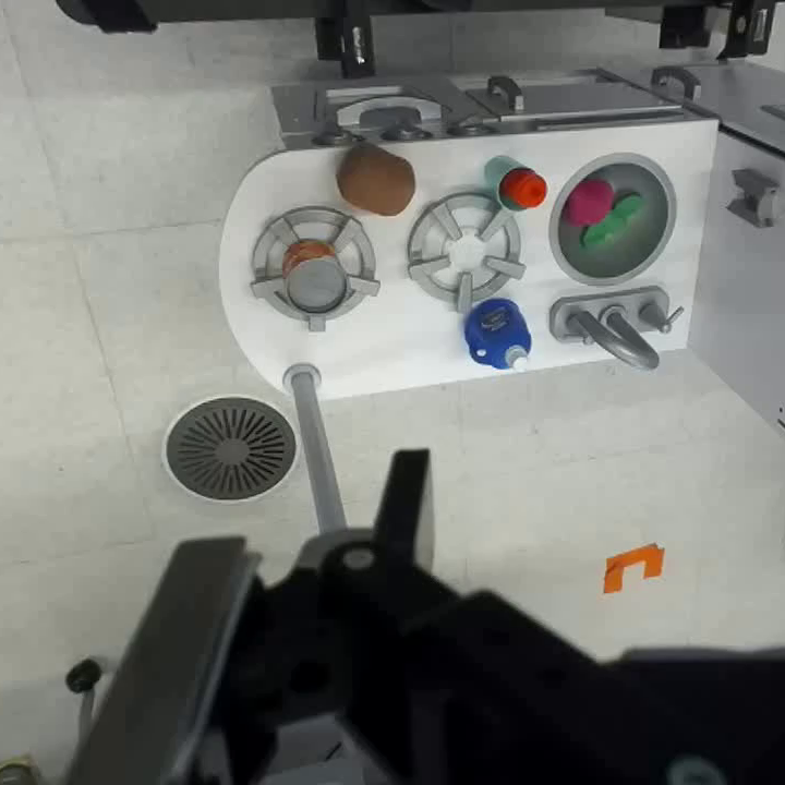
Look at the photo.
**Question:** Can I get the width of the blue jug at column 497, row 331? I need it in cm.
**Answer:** 7.6 centimetres.

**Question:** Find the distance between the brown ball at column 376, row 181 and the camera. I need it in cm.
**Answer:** 78.3 centimetres.

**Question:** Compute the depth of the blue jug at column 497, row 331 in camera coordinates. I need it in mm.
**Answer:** 959 millimetres.

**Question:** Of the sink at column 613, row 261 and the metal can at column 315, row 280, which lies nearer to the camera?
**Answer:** The metal can.

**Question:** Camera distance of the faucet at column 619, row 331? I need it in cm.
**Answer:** 99.4 centimetres.

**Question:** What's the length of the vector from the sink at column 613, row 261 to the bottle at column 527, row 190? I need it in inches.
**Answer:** 7.1 inches.

